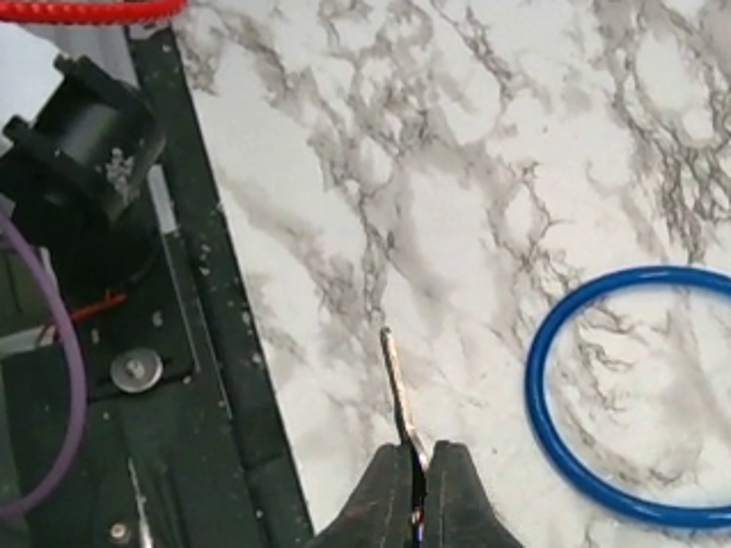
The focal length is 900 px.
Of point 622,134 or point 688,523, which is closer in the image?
point 688,523

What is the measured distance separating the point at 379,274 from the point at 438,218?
0.196 feet

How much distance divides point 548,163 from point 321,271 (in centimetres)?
18.2

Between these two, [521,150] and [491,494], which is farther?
[521,150]

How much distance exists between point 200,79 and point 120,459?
0.30 m

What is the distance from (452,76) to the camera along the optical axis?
2.277ft

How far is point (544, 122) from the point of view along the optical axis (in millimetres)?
665

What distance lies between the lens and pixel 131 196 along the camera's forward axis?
518mm

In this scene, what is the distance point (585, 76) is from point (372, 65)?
0.16 metres

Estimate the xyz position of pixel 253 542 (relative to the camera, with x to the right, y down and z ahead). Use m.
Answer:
(-0.063, 0.153, 0.511)

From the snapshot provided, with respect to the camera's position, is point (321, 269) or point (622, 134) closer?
point (321, 269)

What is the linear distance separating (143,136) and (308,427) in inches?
7.52

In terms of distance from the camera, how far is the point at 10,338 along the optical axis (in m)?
0.59

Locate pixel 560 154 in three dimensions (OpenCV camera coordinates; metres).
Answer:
(0.141, -0.086, 0.649)

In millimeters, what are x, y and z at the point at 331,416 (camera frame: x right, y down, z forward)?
(-20, 87, 549)

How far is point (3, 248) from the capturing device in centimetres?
62.1

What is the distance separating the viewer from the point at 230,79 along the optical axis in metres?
0.70

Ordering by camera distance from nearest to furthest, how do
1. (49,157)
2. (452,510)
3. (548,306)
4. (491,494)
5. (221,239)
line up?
1. (452,510)
2. (49,157)
3. (491,494)
4. (548,306)
5. (221,239)

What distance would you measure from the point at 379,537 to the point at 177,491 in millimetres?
455

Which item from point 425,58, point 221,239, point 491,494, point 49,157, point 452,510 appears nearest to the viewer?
point 452,510

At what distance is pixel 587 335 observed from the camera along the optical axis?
56.9cm

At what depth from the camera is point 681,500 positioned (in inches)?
19.93

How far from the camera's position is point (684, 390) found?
0.54 m
